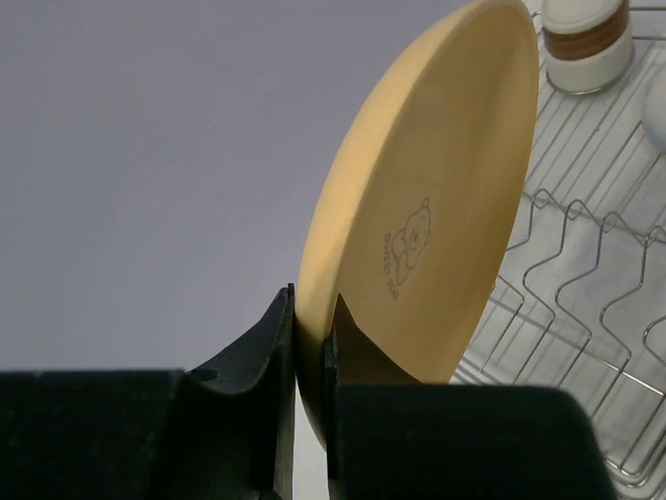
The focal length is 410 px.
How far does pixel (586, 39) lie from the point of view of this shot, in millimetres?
357 millimetres

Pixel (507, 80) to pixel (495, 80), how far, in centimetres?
0.8 centimetres

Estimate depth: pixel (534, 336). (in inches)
14.8 inches

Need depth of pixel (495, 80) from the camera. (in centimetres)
18.2 centimetres

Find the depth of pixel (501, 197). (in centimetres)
23.8 centimetres

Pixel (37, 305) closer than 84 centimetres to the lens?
Yes

